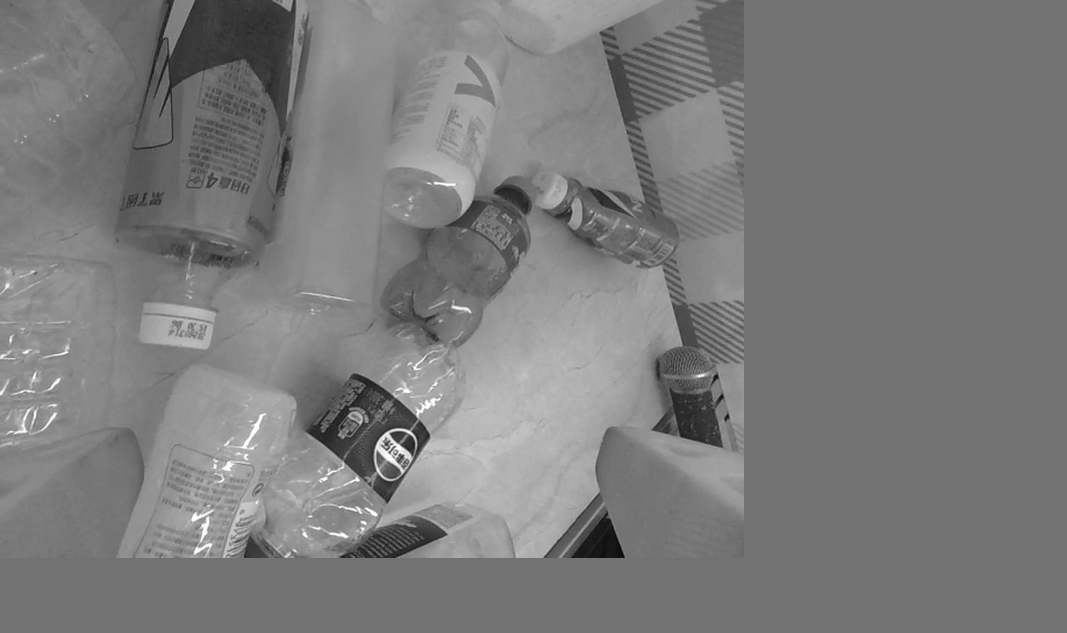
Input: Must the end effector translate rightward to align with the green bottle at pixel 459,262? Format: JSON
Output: {"estimate": true}
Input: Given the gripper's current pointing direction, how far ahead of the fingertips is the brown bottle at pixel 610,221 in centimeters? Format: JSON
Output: {"estimate_cm": 32.3}
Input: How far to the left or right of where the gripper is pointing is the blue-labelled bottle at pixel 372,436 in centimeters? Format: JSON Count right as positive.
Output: {"right_cm": 0.3}
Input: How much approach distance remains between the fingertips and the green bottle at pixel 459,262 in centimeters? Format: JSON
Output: {"estimate_cm": 19.1}
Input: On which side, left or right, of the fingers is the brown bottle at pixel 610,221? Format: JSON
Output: {"estimate": "right"}
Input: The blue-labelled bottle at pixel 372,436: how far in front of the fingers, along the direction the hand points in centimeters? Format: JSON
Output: {"estimate_cm": 10.2}
